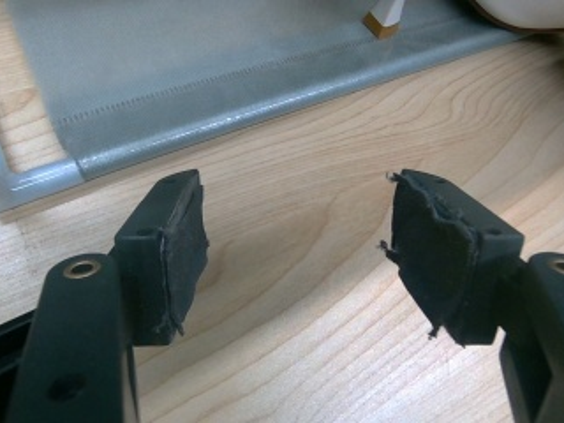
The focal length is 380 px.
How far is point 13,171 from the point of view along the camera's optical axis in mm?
149

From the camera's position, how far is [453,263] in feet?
0.27

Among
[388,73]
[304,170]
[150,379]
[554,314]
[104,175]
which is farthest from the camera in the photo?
[388,73]

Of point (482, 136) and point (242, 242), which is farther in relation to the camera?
point (482, 136)

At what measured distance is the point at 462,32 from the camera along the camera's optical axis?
0.23 m

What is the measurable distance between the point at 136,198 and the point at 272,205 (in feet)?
0.19

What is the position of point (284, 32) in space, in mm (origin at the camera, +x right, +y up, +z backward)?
(1, 95, -202)

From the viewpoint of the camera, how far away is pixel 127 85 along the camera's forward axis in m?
0.17

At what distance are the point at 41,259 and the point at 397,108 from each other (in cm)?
18.1

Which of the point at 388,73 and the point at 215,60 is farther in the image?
the point at 388,73

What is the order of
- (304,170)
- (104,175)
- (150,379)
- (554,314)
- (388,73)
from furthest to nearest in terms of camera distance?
1. (388,73)
2. (304,170)
3. (104,175)
4. (150,379)
5. (554,314)

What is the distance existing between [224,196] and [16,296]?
86 millimetres

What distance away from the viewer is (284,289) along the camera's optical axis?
0.519ft

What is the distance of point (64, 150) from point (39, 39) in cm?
5.7

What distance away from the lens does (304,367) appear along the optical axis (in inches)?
5.90

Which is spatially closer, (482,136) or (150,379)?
(150,379)

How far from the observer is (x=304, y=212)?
17.2cm

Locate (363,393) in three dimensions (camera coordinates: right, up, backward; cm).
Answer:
(3.2, -7.2, -15.2)

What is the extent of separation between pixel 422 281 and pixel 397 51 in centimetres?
16.3

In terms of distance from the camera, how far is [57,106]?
158 mm

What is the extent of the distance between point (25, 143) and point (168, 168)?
0.191 feet

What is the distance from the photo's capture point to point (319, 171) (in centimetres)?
18.0

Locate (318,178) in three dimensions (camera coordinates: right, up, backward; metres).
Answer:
(0.017, 0.015, -0.179)
